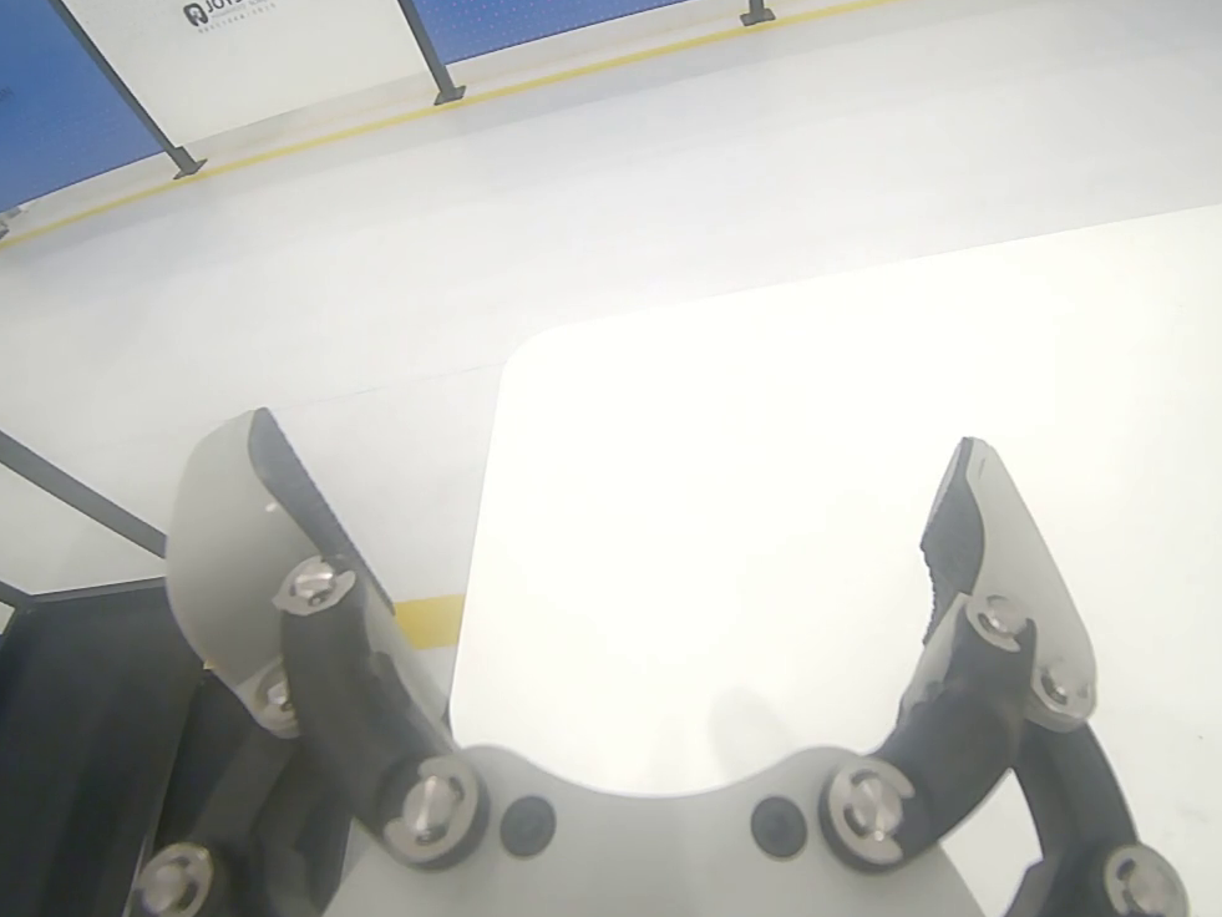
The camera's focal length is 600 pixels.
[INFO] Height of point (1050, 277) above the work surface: 0 mm.
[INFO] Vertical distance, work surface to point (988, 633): 249 mm.
